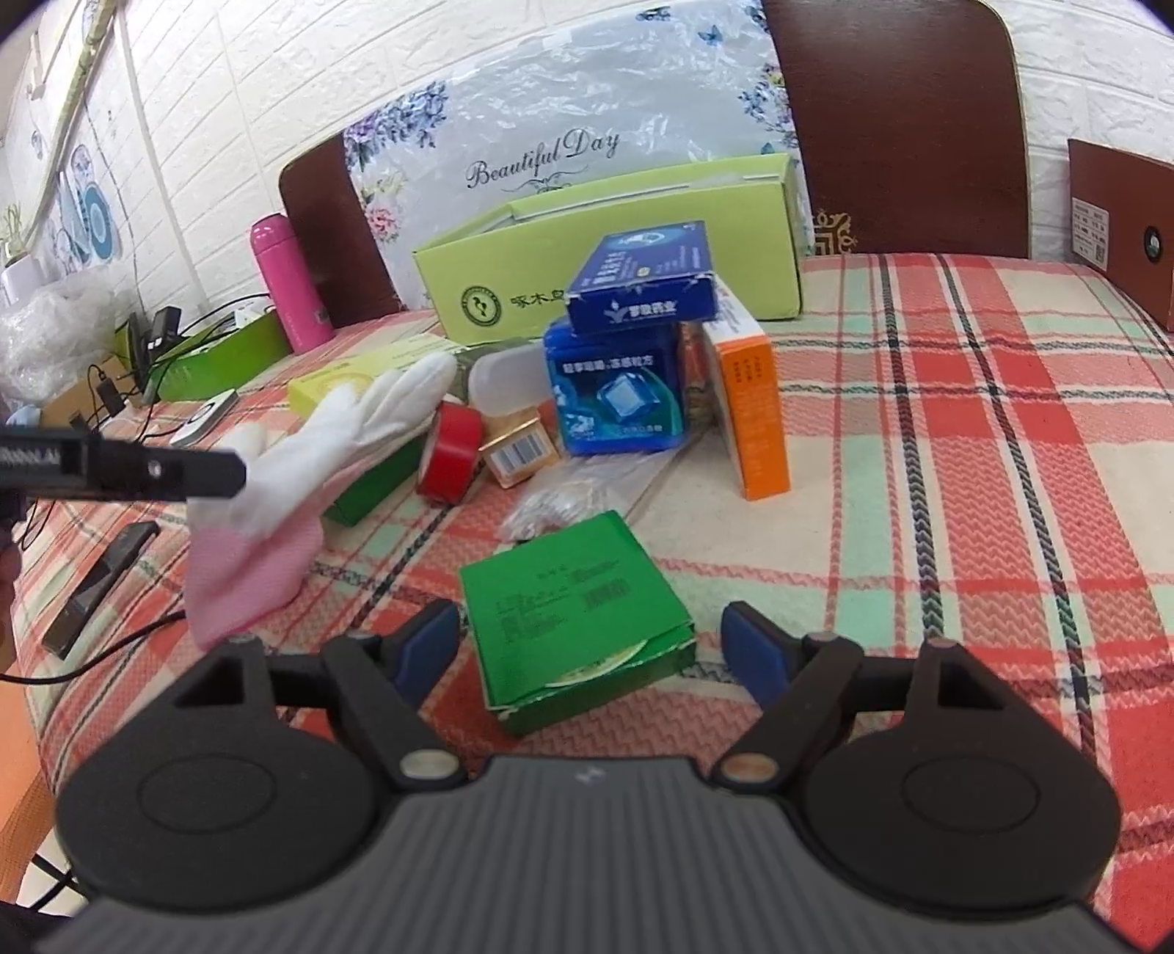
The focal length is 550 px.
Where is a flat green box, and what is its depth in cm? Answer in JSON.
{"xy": [573, 610], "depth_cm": 15.8}
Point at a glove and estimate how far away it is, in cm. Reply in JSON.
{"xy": [323, 470], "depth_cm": 21.0}
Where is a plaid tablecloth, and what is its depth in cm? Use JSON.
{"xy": [954, 478], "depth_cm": 18.2}
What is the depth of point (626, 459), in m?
0.231
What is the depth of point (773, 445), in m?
0.193
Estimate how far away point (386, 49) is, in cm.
44.5
